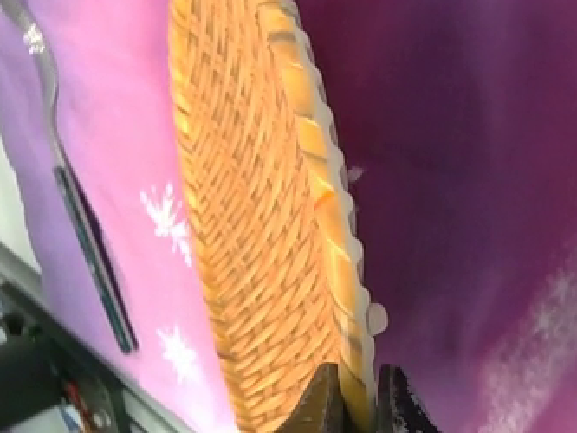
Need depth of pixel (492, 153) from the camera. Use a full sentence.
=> Pixel (492, 153) is at a depth of 16.2 cm.
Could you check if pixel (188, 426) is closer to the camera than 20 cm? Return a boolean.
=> False
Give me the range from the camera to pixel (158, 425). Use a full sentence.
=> Pixel (158, 425) sits 43.4 cm from the camera.
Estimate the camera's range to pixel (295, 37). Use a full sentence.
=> The distance between the lens and pixel (295, 37) is 13.2 cm.
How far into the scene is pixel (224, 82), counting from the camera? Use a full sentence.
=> The picture puts pixel (224, 82) at a depth of 20.8 cm.
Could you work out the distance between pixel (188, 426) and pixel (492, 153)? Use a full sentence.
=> Measured point to point, pixel (188, 426) and pixel (492, 153) are 29.2 cm apart.
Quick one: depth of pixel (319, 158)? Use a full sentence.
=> The distance from the camera to pixel (319, 158) comes out to 12.1 cm.
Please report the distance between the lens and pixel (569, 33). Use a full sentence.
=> The distance from the camera to pixel (569, 33) is 13.8 cm.
